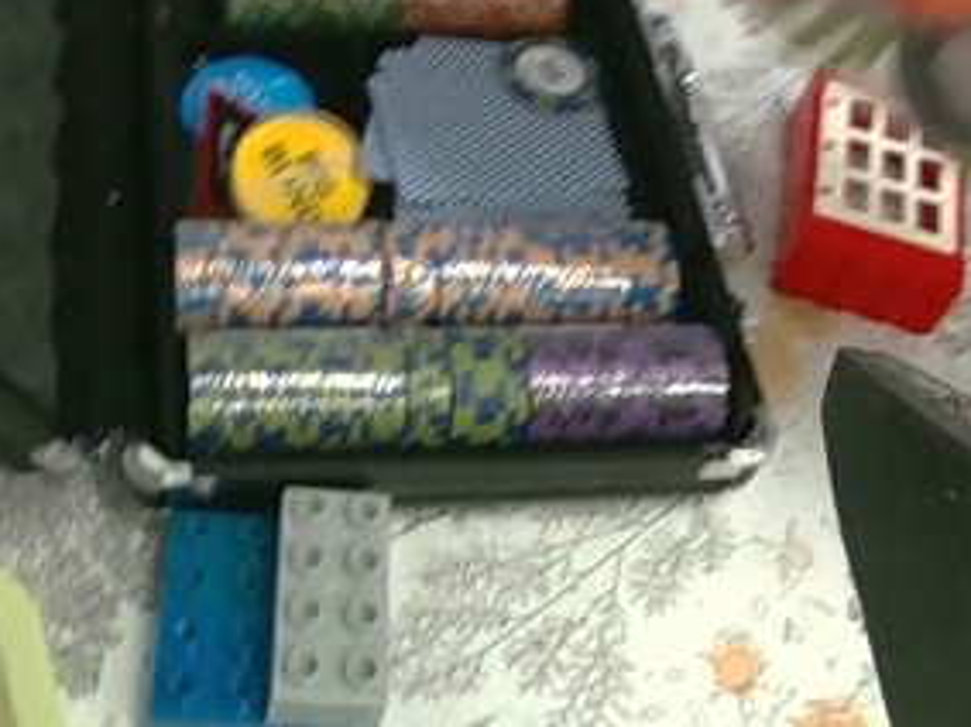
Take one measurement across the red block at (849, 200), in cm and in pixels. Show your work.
Real size ~ 7.0 cm
Endpoints: (784, 194), (965, 211)
Apparent size = sqrt((965 - 784)**2 + (211 - 194)**2) = 182 px
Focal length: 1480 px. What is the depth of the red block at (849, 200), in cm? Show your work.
Depth = focal length * real size / apparent size = 1480 * 7.0 / 182 = 56.9 cm
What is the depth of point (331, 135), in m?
0.543
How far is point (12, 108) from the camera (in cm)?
47.3
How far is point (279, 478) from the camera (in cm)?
44.0
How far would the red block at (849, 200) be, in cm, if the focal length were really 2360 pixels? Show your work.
Depth = focal length * real size / apparent size = 2360 * 7.0 / 182 = 90.8 cm
